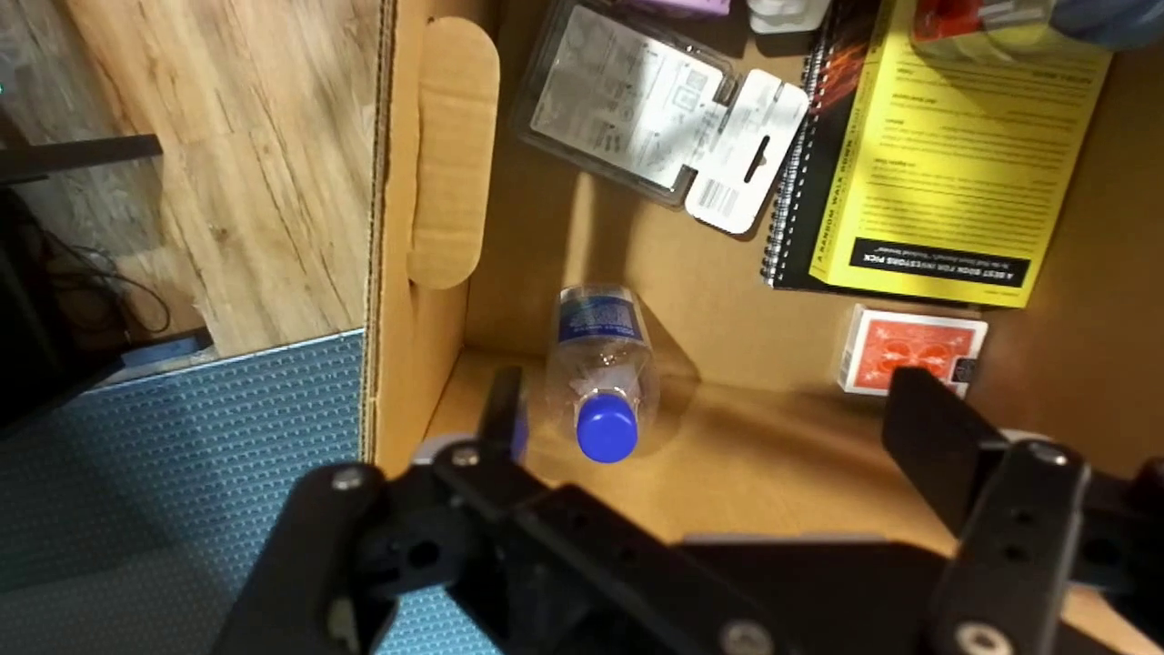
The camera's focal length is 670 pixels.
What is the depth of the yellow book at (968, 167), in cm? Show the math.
Real span ≈ 14.6 cm
Edge pixels: (845, 134), (1063, 194)
Apparent span = √((1063 − 845)² + (194 − 134)²) = 226 px
Distance from the camera = focal length × real span ÷ apparent span = 670 × 14.6 ÷ 226 = 43.3 cm
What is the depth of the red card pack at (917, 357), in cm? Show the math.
Real span ≈ 9.4 cm
Edge pixels: (845, 349), (971, 363)
Apparent span = √((971 − 845)² + (363 − 349)²) = 127 px
Distance from the camera = focal length × real span ÷ apparent span = 670 × 9.4 ÷ 127 = 49.6 cm
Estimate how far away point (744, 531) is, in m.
0.326
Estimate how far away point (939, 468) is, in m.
0.138
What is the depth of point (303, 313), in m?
1.429
